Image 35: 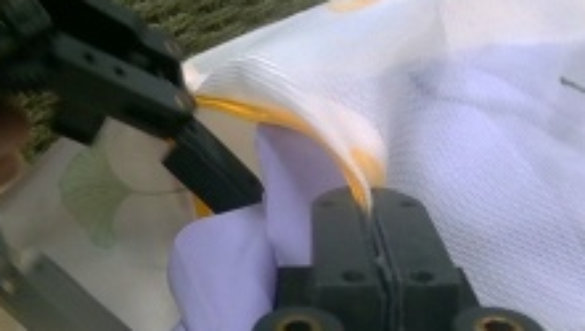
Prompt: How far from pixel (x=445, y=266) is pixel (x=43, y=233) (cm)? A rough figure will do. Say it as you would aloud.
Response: Twenty-four centimetres

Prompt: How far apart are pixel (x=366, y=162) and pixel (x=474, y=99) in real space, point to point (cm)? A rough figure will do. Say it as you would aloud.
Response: Seven centimetres

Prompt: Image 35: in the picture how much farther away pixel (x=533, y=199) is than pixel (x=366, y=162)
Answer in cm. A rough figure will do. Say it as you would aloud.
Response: Two centimetres

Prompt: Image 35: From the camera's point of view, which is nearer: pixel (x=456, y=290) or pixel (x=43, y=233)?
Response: Pixel (x=456, y=290)

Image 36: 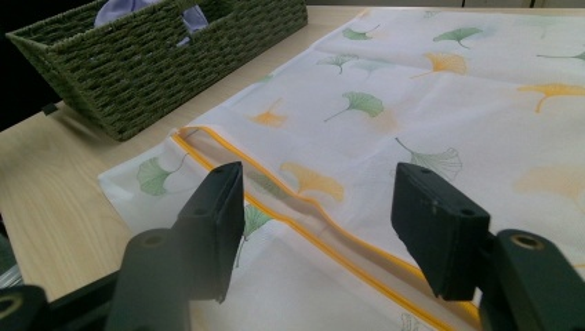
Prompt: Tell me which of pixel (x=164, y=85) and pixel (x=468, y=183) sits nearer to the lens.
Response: Pixel (x=468, y=183)

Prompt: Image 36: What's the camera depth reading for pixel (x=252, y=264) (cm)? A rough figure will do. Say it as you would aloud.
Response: Twenty centimetres

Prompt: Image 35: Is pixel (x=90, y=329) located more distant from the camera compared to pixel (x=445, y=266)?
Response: Yep

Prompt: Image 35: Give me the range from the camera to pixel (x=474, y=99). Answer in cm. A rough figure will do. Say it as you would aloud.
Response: Nineteen centimetres

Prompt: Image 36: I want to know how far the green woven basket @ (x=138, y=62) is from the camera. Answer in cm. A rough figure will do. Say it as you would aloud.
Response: Thirty-five centimetres

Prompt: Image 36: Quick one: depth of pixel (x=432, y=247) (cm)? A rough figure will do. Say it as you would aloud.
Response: Eight centimetres

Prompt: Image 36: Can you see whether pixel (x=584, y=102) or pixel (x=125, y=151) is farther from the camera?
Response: Pixel (x=125, y=151)

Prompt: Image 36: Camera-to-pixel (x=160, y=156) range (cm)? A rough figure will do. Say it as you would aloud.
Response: Thirty-two centimetres

